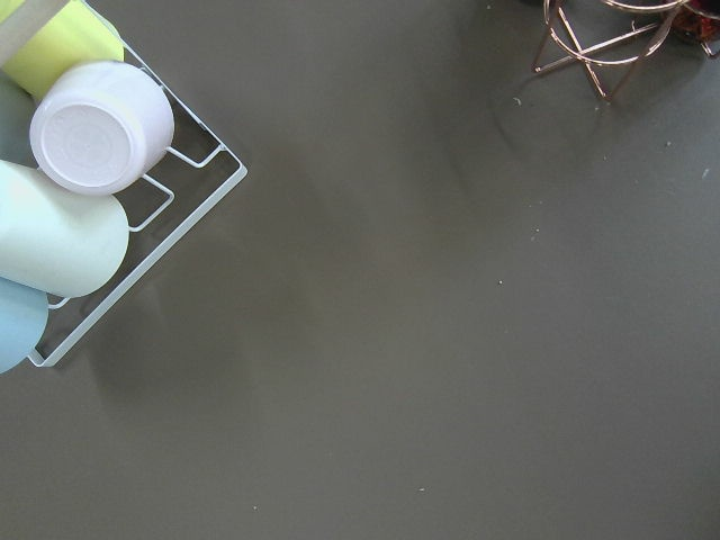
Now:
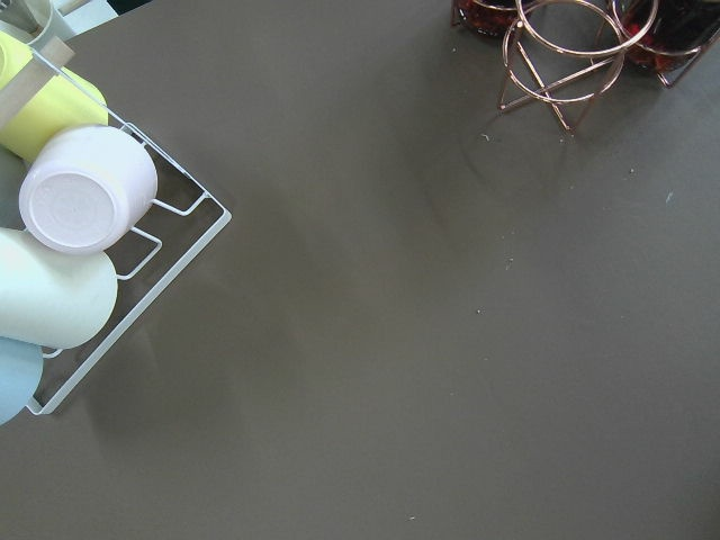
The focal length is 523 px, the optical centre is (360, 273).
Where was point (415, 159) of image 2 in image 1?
[442, 120]
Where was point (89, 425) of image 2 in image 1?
[92, 380]
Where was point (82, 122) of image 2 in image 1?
[98, 57]
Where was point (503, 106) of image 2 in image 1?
[538, 68]
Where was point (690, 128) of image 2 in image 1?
out of view
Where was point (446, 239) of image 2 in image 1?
[470, 205]
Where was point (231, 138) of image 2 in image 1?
[249, 90]
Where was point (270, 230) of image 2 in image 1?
[287, 187]
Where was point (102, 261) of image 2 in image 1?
[114, 207]
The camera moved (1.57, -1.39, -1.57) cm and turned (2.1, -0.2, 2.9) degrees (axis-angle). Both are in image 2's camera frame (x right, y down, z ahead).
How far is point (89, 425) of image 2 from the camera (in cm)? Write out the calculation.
Match in image 1: (92, 380)
Lens distortion: small
Without the rotation = (92, 380) rotated by (-2.1, 0.2, -2.9) degrees = (98, 413)
Parallax in y = 413 − 425 = -12 px
Pixels from centre = 413 − 273 = 140 px
Depth = (focal length × move down − pixels from centre × move ahead) / parallax = (523 × (-1.39) − 140 × (-1.57)) / (-12) = (-726.97 − (-219.8)) / (-12) = -507.17 / (-12) = 42.3 cm
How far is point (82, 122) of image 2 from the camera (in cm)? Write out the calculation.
Match in image 1: (98, 57)
Lens distortion: small
Without the rotation = (98, 57) rotated by (-2.1, 0.2, -2.9) degrees = (94, 93)
Parallax in y = 93 − 122 = -29 px
Pixels from centre = 93 − 273 = -180 px
Depth = (focal length × move down − pixels from centre × move ahead) / parallax = (523 × (-1.39) − (-180) × (-1.57)) / (-29) = (-726.97 − 282.6) / (-29) = -1009.57 / (-29) = 34.8 cm
